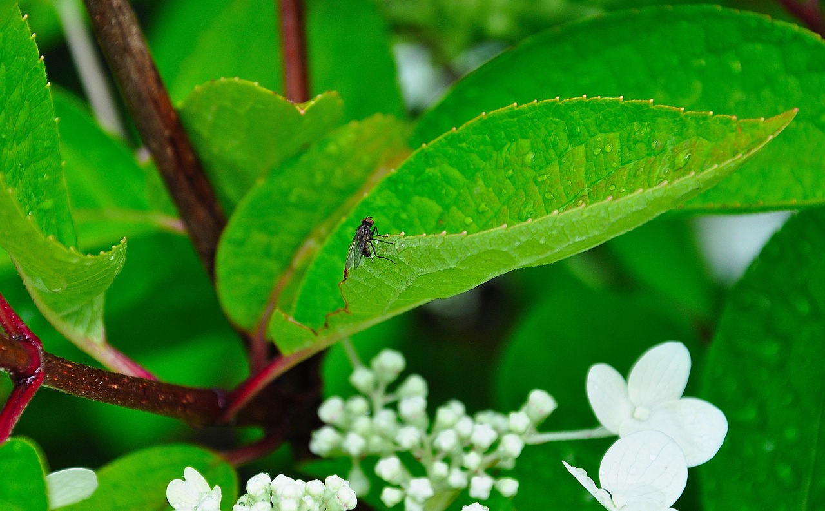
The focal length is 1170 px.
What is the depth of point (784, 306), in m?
0.19
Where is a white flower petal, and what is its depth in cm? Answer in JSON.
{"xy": [686, 427], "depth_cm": 17.7}
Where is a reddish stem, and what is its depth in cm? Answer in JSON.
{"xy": [262, 381], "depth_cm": 18.8}
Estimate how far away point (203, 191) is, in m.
0.20
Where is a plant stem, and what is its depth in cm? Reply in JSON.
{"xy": [569, 435], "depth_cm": 18.5}
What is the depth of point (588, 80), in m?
0.20
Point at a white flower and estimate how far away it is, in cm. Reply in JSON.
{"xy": [657, 402], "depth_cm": 18.1}
